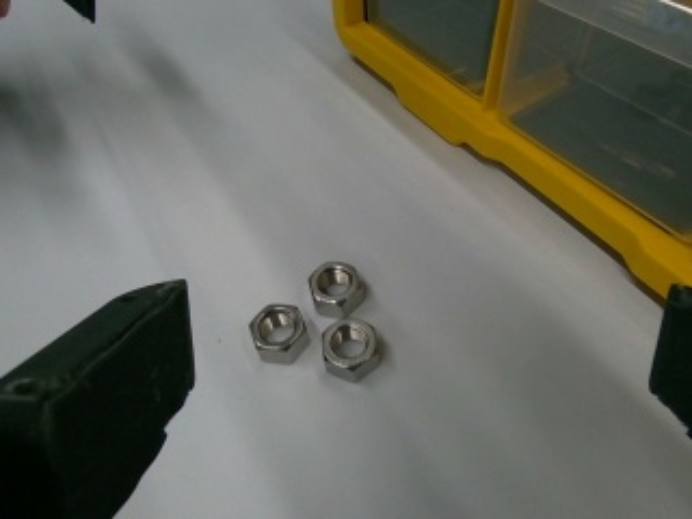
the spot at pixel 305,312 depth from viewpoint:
8.1 in.
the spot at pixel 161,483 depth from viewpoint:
6.6 in.
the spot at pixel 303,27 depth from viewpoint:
14.3 in.
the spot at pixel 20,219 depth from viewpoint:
10.2 in.
